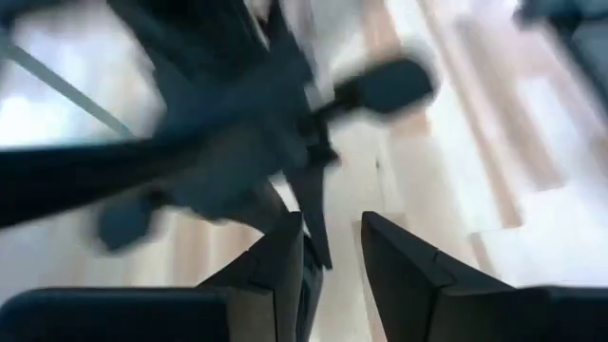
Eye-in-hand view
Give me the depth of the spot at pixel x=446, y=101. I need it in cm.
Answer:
Approx. 30.1 cm
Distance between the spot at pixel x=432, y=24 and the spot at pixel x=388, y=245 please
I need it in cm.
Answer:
Approx. 34.8 cm
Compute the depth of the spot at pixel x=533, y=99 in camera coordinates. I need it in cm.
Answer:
Approx. 28.4 cm
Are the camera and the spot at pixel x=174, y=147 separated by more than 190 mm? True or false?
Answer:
False
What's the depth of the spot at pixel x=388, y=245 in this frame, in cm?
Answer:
Approx. 8.0 cm
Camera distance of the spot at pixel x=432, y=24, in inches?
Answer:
Approx. 13.6 in
